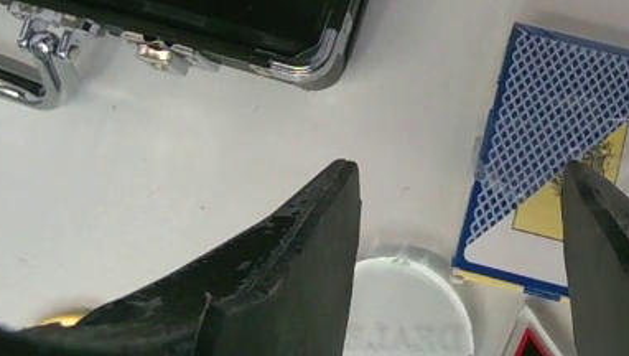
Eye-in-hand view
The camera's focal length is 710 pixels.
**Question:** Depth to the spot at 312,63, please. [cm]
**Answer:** 24.2

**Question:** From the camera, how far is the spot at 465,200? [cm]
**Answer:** 26.5

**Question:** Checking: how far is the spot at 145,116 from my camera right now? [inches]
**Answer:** 11.7

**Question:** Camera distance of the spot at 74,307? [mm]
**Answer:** 299

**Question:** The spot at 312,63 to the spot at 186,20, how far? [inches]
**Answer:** 1.8

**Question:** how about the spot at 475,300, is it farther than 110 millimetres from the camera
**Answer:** yep

